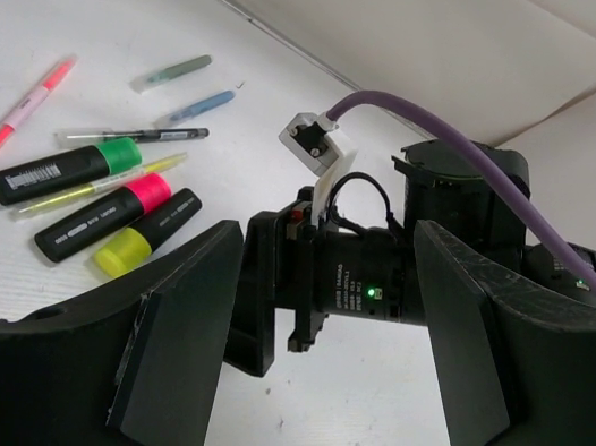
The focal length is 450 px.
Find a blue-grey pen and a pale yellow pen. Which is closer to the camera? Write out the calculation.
Blue-grey pen: at (194, 111), depth ~ 45.0 cm
Pale yellow pen: at (35, 207), depth ~ 29.6 cm
Comparison: 29.6 < 45.0
Closer: pale yellow pen
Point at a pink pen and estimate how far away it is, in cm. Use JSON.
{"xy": [30, 103], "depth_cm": 33.0}
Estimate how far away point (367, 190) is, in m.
0.639
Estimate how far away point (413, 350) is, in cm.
53.2
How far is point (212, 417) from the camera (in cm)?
31.8
